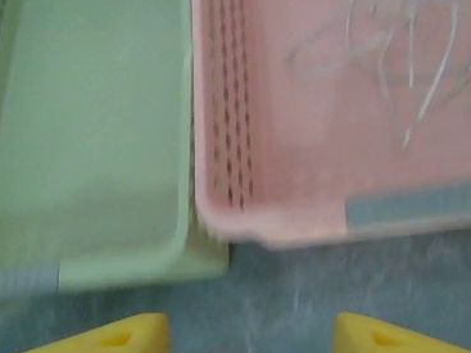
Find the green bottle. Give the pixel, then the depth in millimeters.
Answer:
I can't find the green bottle in this picture.
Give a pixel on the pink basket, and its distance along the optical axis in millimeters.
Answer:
(x=220, y=102), 262 mm
